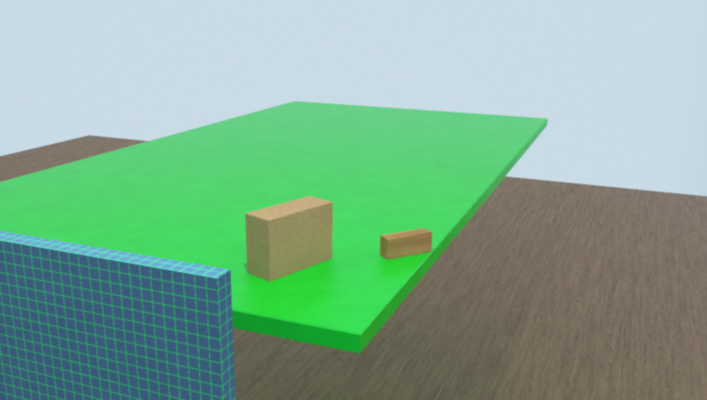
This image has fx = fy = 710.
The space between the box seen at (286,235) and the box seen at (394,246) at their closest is 82 millimetres.
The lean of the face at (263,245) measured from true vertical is 0 deg.
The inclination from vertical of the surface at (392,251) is 0 deg.
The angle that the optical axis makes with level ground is 16 deg.
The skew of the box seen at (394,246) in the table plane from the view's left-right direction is 28 deg.
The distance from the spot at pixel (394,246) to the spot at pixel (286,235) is 197 millimetres.
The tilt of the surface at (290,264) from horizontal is 90 deg.
